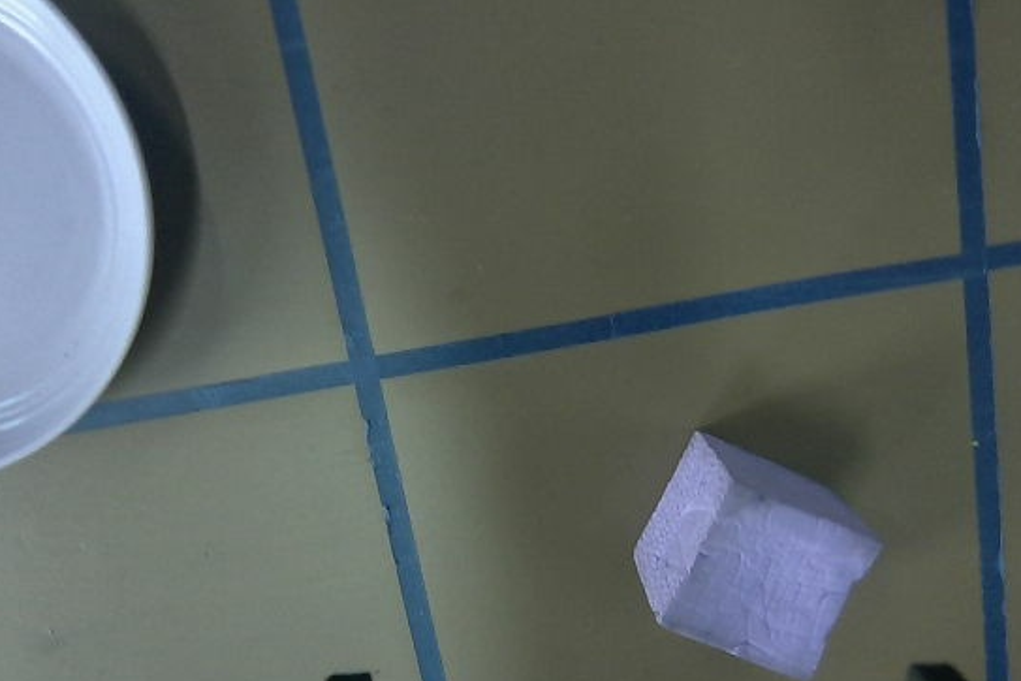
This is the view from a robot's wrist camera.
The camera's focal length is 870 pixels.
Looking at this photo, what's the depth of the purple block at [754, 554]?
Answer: 11.7 in
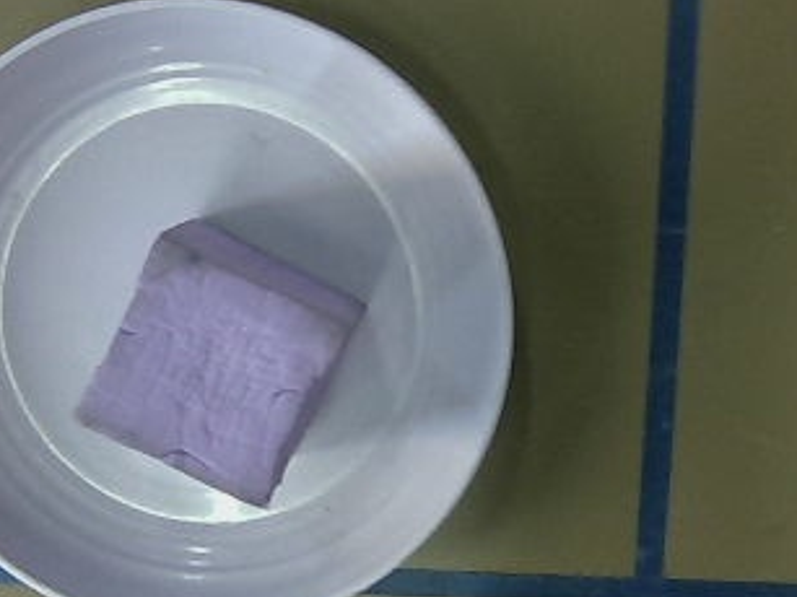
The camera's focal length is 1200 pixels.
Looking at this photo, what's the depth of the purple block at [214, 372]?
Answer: 14.0 in
